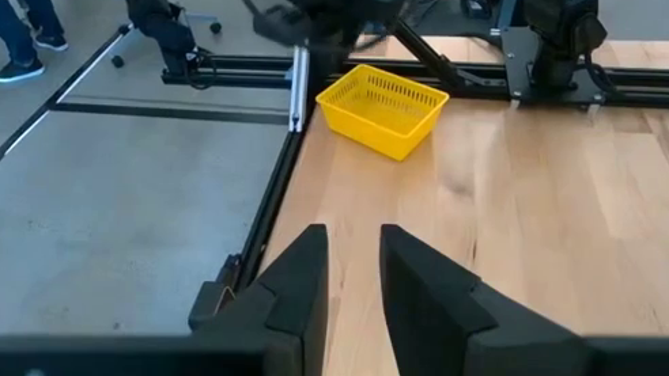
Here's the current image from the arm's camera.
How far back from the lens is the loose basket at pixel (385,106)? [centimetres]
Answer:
About 66.9 centimetres
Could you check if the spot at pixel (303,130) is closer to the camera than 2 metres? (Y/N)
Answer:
Y
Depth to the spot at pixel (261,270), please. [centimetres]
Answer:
About 49.0 centimetres
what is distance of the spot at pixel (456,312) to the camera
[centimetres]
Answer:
About 6.8 centimetres
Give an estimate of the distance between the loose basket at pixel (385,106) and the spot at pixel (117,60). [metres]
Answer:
About 2.186 metres
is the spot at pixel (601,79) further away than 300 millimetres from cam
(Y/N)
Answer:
Y
